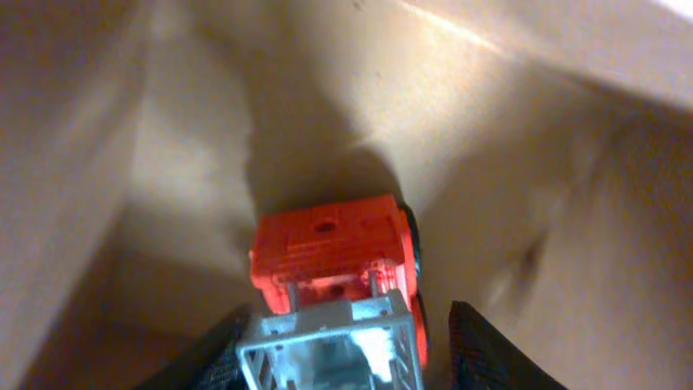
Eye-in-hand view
The red toy is the target. How far do I shift sideways and vertically to align in mm? Answer in a sentence. Answer: Shift it 5 millimetres to the left and 12 millimetres up.
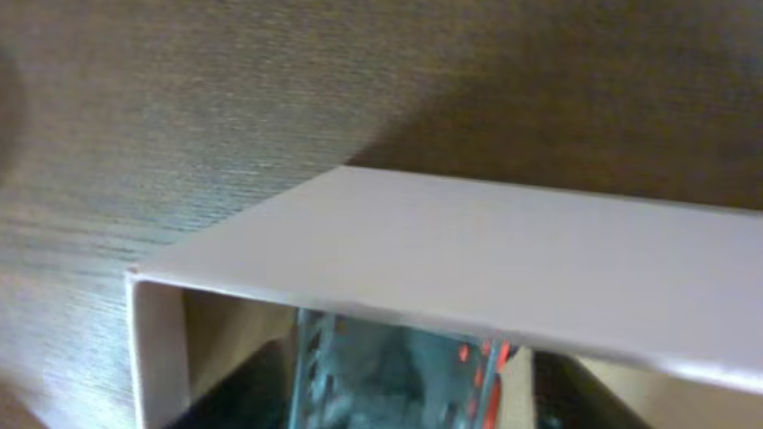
The box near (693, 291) is the target. How far do I shift sideways and vertically to align in mm? Answer in a sentence. Answer: Shift it 53 millimetres to the right and 23 millimetres up.
